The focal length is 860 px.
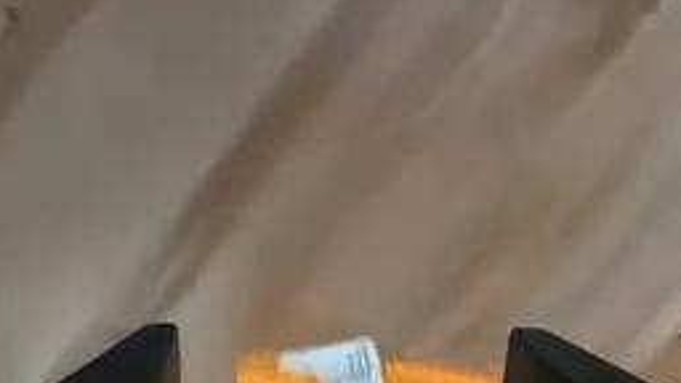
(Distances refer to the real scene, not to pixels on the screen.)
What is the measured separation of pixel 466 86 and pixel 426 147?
1.3 centimetres

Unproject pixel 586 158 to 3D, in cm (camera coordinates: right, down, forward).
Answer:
(4.6, -0.6, 16.8)

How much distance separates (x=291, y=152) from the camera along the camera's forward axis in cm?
15.9

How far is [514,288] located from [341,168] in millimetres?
42

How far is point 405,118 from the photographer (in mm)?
161

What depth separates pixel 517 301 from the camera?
6.75 inches

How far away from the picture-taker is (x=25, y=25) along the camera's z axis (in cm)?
14.8

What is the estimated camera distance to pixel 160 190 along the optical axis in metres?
0.157

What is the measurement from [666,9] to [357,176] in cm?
6.5

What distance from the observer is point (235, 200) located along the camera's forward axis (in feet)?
0.523

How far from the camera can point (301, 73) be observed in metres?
0.157

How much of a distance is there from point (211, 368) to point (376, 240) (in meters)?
0.040

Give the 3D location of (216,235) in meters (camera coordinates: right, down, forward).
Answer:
(-0.023, 0.008, 0.160)

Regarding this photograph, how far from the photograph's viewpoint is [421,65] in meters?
0.160

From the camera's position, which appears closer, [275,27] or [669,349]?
[275,27]

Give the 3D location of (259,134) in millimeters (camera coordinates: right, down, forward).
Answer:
(-15, -10, 158)

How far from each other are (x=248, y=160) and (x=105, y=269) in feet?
0.110

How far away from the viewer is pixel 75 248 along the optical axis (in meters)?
0.156

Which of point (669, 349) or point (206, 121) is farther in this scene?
point (669, 349)

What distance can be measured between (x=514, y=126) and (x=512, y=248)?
0.024 metres
